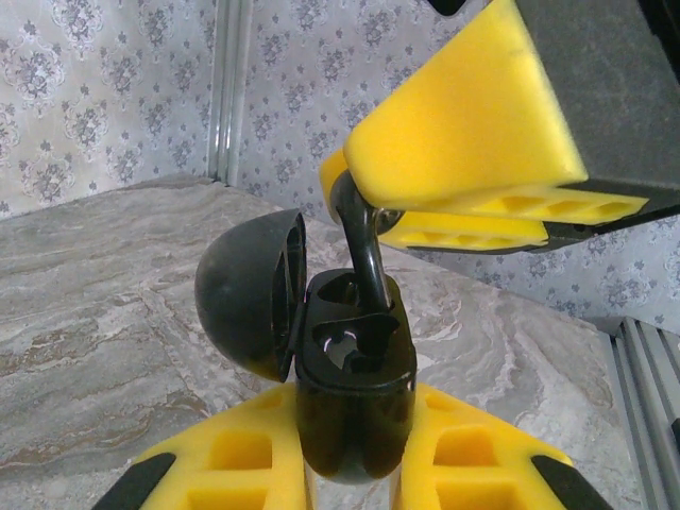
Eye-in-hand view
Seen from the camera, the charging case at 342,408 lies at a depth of 5.9 cm.
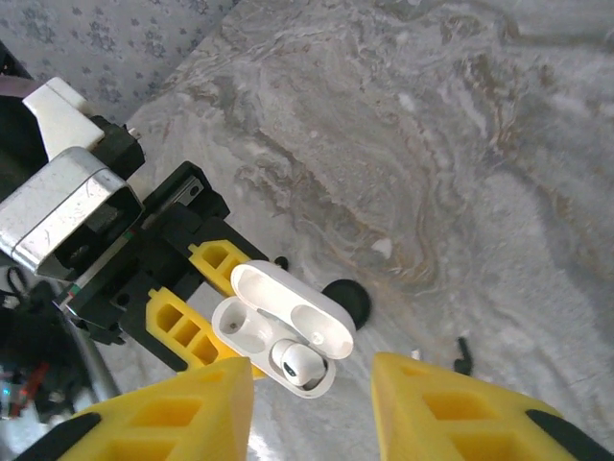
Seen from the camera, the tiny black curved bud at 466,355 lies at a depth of 29.1 cm.
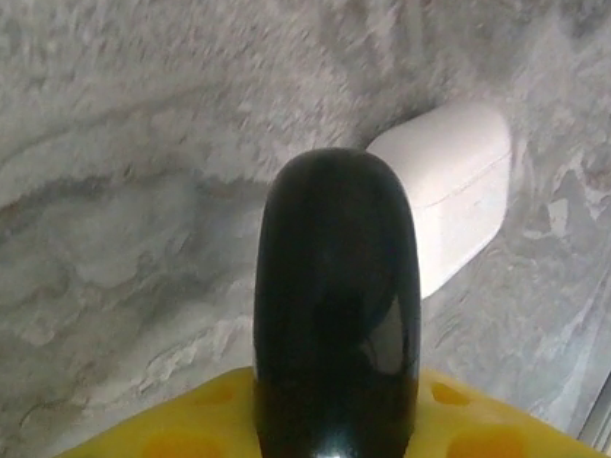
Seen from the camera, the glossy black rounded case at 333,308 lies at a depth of 6.5 cm.
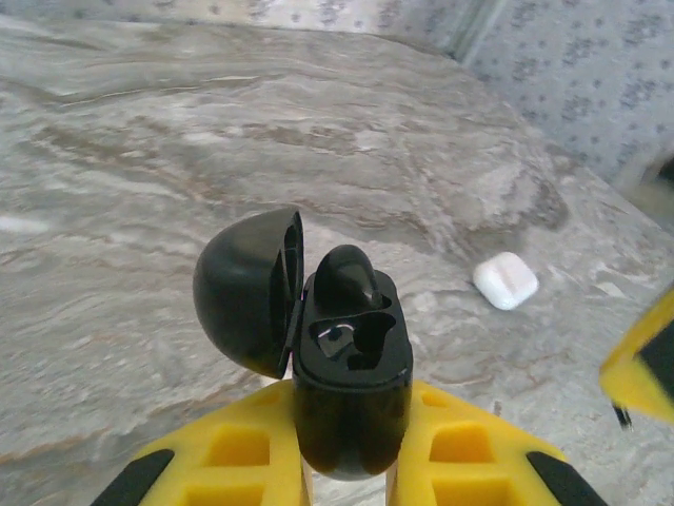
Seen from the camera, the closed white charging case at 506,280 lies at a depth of 34.6 cm.
